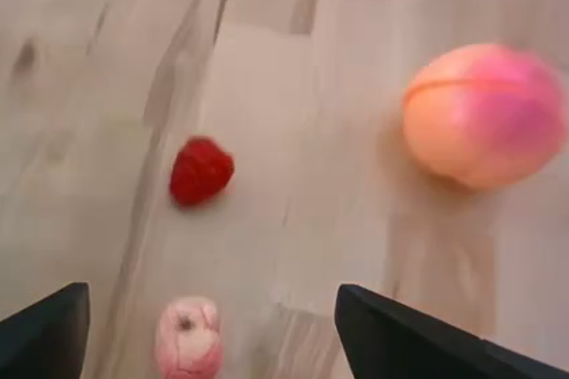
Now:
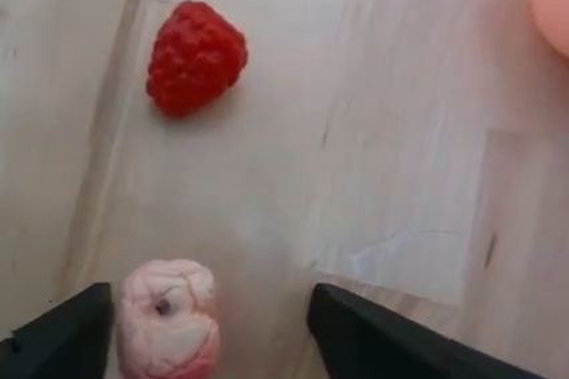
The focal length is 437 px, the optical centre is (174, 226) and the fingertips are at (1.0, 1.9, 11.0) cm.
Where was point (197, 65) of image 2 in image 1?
[204, 175]
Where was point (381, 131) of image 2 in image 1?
[320, 216]
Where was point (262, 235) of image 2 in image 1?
[246, 284]
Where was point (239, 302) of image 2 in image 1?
[230, 330]
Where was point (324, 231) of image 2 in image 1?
[286, 282]
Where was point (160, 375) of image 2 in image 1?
[185, 368]
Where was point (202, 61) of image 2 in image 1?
[207, 173]
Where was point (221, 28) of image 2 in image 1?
[219, 153]
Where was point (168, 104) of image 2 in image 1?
[185, 199]
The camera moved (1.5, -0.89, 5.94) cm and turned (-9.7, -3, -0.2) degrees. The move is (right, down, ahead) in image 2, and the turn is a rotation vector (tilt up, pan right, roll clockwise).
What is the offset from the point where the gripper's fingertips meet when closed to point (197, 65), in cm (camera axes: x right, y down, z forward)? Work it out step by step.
In image 1: (204, 175)
Lens distortion: small
Corrected for the turn = (204, 175) rotated by (9.7, 3, 0.2) degrees = (229, 97)
Disparity in x = 229 - 197 = 32 px
Pixels from centre = 229 - 174 = 55 px
Depth = (focal length * move right - pixels from centre * move ahead) / disparity = (437 * 1.5 - 55 * 5.94) / 32 = (655.5 - 326.7) / 32 = 328.8 / 32 = 10.3 cm
Right of the camera = (x - centre x) * depth / focal length = (197 - 174) * 10.3 / 437 = 0.5 cm
Down from the camera = (y - centre y) * depth / focal length = (65 - 226) * 10.3 / 437 = -3.8 cm
From the fingertips = (right, down, depth) - fingertips = (0.5, -3.8, 10.3) - (1.0, 1.9, 11.0) = (-0.5, -5.7, -0.7) cm
Would closing now pinch that exact spot? no
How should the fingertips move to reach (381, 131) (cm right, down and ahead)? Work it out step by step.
In image 1: (320, 216)
Lens distortion: small
Corrected for the turn = (320, 216) rotated by (9.7, 3, 0.2) degrees = (349, 141)
Disparity in x = 349 - 381 = -32 px
Pixels from centre = 349 - 174 = 175 px
Depth = (focal length * move right - pixels from centre * move ahead) / disparity = (437 * 1.5 - 175 * 5.94) / (-32) = (655.5 - 1039.5) / (-32) = -384 / (-32) = 12.0 cm
Right of the camera = (x - centre x) * depth / focal length = (381 - 174) * 12.0 / 437 = 5.7 cm
Down from the camera = (y - centre y) * depth / focal length = (131 - 226) * 12.0 / 437 = -2.6 cm
From the fingertips = (right, down, depth) - fingertips = (5.7, -2.6, 12.0) - (1.0, 1.9, 11.0) = (4.7, -4.5, 1.0) cm
Would closing now pinch that exact spot? no
